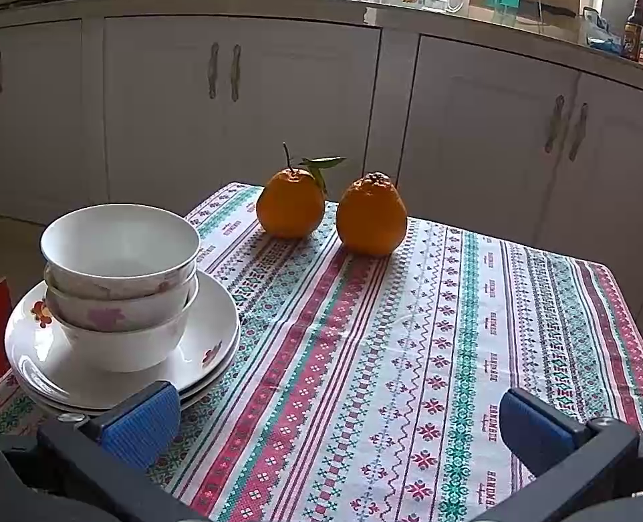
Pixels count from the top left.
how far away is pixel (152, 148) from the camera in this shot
51.4 inches
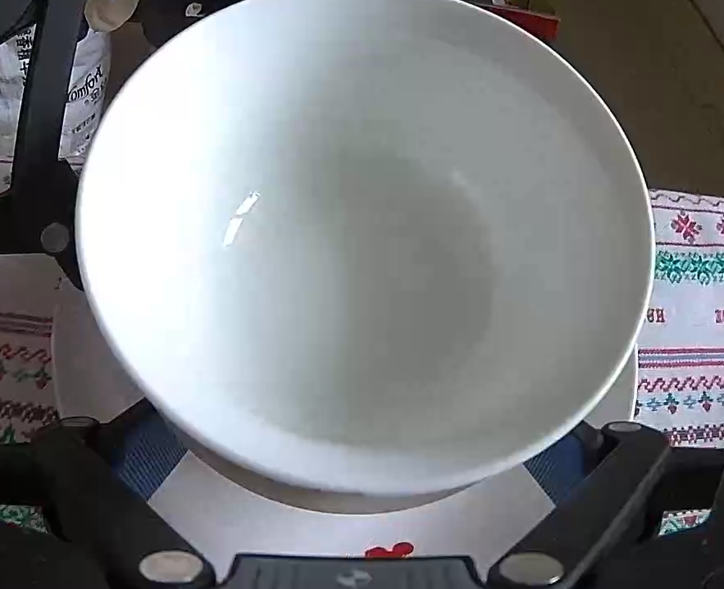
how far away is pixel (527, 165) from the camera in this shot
5.2 inches
